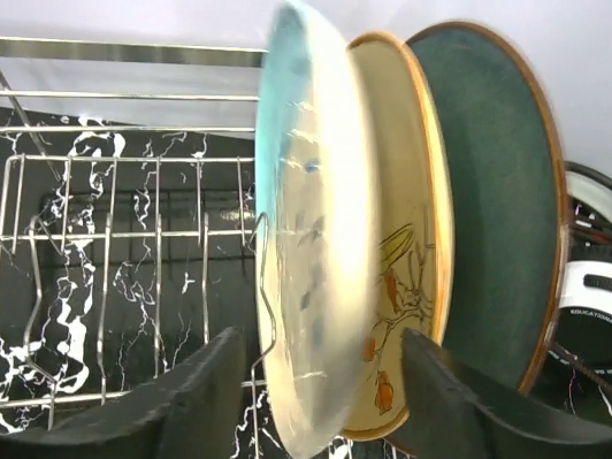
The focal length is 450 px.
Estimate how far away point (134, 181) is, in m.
0.350
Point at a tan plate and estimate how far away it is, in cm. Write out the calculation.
Position in the image: (415, 269)
Endpoints: (396, 428), (403, 42)
Size in pixels = √((403 - 396)² + (428 - 42)²) = 386 px
True size ≈ 15.3 cm
Distance from the camera = focal length × true size / size in pixels = 450 × 15.3 / 386 = 17.8 cm
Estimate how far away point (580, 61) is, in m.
0.290
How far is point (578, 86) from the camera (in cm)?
31.2
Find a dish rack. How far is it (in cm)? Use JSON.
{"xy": [50, 365], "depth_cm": 29.9}
